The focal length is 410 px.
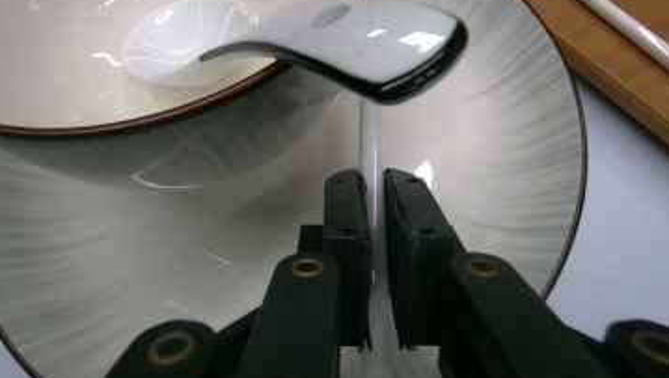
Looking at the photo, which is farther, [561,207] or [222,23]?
[222,23]

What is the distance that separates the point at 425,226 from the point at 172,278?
3.35 inches

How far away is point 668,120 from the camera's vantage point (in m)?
0.129

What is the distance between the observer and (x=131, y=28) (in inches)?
5.27

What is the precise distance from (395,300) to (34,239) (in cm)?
10.8

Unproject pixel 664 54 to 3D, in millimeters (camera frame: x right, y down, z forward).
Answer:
(121, -49, 147)

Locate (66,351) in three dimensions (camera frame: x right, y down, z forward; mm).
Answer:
(-68, 41, 102)

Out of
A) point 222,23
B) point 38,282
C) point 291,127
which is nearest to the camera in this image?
point 291,127

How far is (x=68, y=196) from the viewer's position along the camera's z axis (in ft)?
0.430

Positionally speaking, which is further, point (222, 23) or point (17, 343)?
point (222, 23)

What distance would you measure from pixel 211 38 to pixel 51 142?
3.16 inches

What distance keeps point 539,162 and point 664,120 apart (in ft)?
0.167

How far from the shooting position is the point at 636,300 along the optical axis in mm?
121

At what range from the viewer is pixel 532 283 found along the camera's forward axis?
0.098 m

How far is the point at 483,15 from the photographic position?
0.139 m

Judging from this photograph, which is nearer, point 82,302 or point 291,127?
point 291,127

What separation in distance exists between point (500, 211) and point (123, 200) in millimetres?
122

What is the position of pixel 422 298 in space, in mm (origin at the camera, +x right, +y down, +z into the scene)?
(17, 21, 77)

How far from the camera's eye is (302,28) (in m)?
0.062

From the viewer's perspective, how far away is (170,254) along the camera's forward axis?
0.423 ft

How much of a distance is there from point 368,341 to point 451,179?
0.067 metres

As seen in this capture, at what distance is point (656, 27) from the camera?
0.156 m

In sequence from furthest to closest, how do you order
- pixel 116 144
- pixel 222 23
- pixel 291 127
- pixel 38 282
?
1. pixel 222 23
2. pixel 38 282
3. pixel 291 127
4. pixel 116 144
